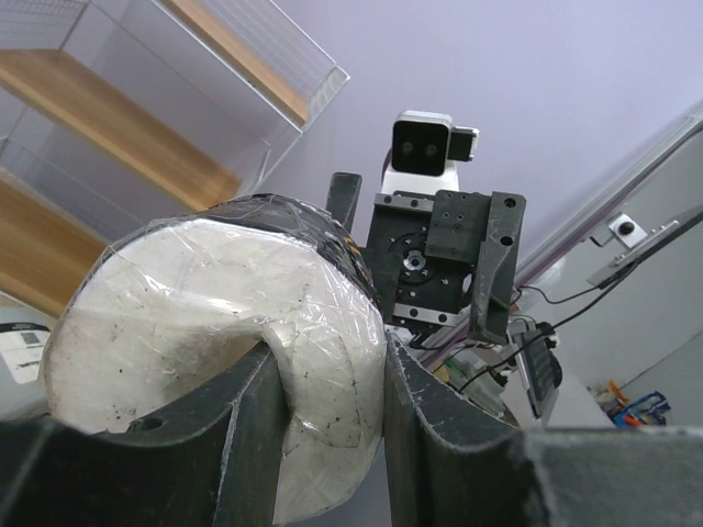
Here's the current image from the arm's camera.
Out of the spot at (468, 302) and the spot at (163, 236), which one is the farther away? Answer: The spot at (468, 302) is farther.
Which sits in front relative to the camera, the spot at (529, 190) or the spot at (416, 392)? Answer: I'd say the spot at (416, 392).
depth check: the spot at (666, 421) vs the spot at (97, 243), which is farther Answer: the spot at (666, 421)
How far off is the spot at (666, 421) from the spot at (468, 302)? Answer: Around 2829 millimeters.
